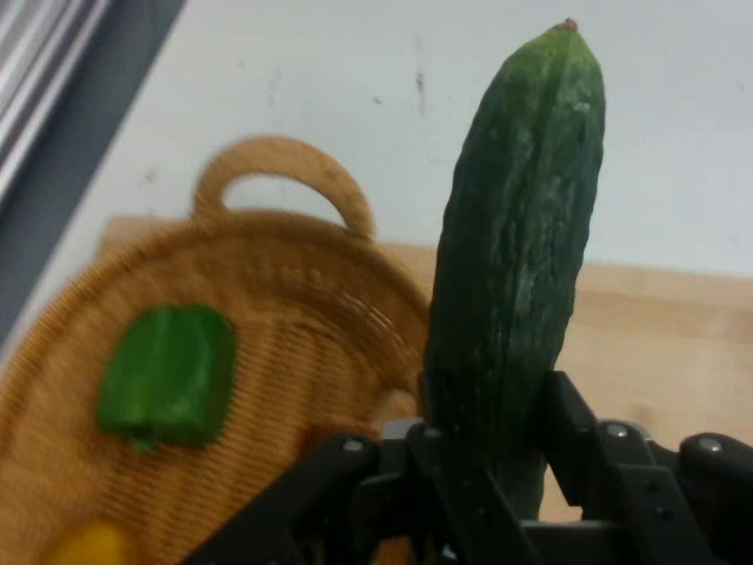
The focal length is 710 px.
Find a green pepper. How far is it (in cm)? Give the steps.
Pixel: (168, 379)
Endpoints: (160, 441), (173, 306)
Apparent span = √((173 - 160)² + (441 - 306)²) = 136 px
Actual span ≈ 7.5 cm
Depth = focal length × actual span / apparent span = 710 × 7.5 / 136 = 39.2 cm
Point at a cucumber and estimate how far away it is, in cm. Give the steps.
Pixel: (513, 238)
Endpoints: (438, 250), (577, 275)
Apparent span = √((577 - 438)² + (275 - 250)²) = 141 px
Actual span ≈ 3.2 cm
Depth = focal length × actual span / apparent span = 710 × 3.2 / 141 = 16.1 cm
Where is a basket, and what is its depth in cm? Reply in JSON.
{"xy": [327, 318], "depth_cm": 45.9}
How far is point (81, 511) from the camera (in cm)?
41.7
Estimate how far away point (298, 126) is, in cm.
53.7
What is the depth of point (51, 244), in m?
0.573
